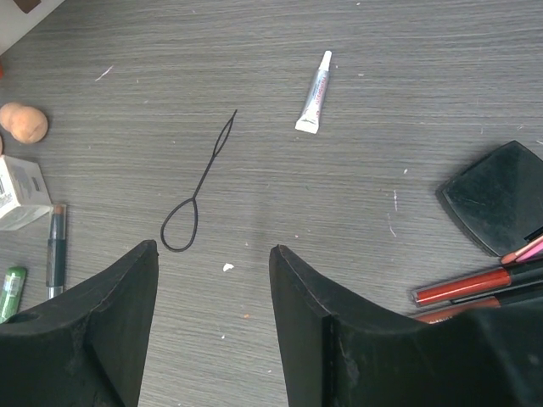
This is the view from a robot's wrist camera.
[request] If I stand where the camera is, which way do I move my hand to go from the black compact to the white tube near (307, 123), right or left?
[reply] left
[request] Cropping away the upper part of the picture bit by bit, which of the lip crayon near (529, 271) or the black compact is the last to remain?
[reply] the lip crayon
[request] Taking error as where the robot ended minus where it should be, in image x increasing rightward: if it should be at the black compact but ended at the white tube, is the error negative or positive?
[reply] negative
